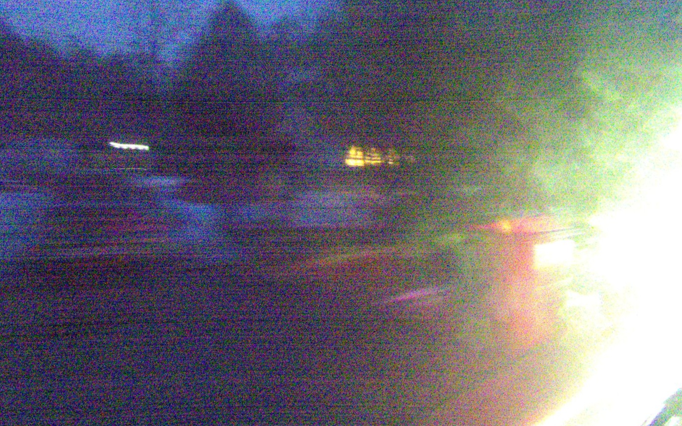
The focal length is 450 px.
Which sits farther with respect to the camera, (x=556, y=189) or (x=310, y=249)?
(x=556, y=189)

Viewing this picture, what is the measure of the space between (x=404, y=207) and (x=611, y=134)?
373 inches

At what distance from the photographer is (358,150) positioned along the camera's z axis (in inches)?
298

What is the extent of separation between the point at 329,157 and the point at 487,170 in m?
4.66

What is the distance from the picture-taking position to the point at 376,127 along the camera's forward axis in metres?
8.05

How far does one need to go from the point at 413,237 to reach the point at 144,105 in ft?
170

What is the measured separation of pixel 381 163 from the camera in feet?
25.2

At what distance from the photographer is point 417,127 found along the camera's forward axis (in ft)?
26.3

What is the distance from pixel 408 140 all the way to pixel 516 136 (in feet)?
11.6

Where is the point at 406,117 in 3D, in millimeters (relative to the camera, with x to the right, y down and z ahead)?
(1157, -1644, 8073)

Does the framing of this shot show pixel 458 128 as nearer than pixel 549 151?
Yes

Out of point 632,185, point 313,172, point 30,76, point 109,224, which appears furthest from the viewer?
point 30,76

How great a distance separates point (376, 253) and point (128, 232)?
367cm

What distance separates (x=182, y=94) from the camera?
19.6m

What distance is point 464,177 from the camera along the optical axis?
30.5 ft

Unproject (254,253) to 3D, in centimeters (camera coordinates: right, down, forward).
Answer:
(-129, 59, 674)

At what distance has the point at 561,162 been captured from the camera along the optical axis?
1243 cm

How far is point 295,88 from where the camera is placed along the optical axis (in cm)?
730

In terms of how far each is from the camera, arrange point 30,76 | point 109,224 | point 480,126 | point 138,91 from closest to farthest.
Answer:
point 109,224, point 480,126, point 30,76, point 138,91

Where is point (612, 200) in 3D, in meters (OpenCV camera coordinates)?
(8.54, -0.39, 15.00)

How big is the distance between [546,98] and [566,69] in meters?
1.56

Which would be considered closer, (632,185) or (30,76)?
(632,185)

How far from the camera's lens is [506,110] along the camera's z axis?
1049 centimetres
